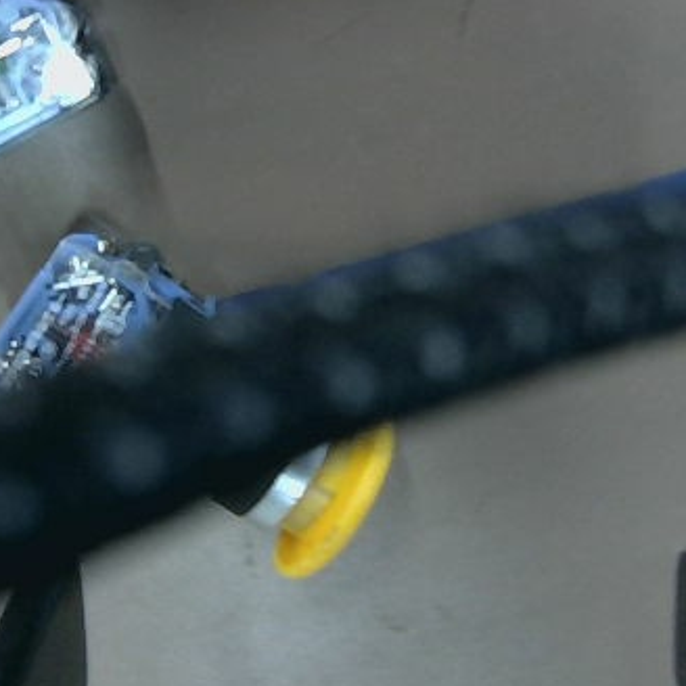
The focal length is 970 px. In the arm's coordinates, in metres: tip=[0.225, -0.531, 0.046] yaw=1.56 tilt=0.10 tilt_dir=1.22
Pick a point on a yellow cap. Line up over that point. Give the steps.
Yellow cap: at (329, 515)
Going straight down, the gripper lands at: (351, 518)
Error right in the picture ≈ -0.004 m
Error up in the picture ≈ 0.001 m
Picture right, in the arm's axes = (cos(yaw), sin(yaw)) = (cos(1.56), sin(1.56)) = (0.011, 1.000)
Picture up, in the arm's axes = (-sin(yaw), cos(yaw)) = (-1.000, 0.011)
Move = error right · picture right + error up · picture up = -0.004 · (0.011, 1.000) + 0.001 · (-1.000, 0.011) = (-0.001, -0.004) m
Goal = tip + move = (0.225, -0.531) + (-0.001, -0.004) = (0.224, -0.535) m
Distance to move = √((-0.001)² + (-0.004)²) = 0.004 m
Lined up before the move (within 0.02 m)? 0.004 < 0.02, so yes
